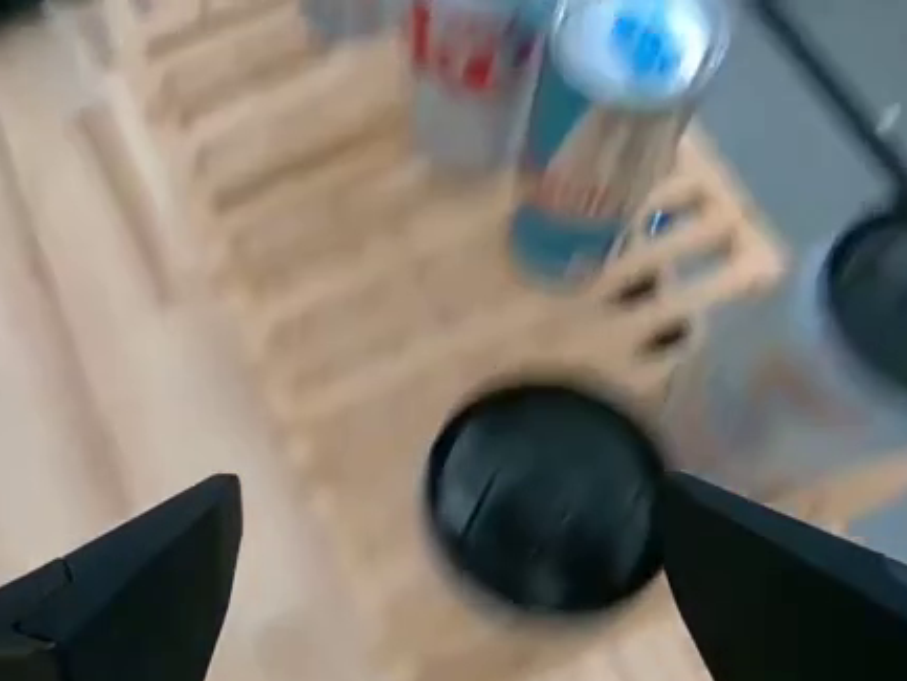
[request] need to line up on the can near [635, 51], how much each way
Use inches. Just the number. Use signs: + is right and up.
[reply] (2.5, 3.1)
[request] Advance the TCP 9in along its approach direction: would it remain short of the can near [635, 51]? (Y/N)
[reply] N
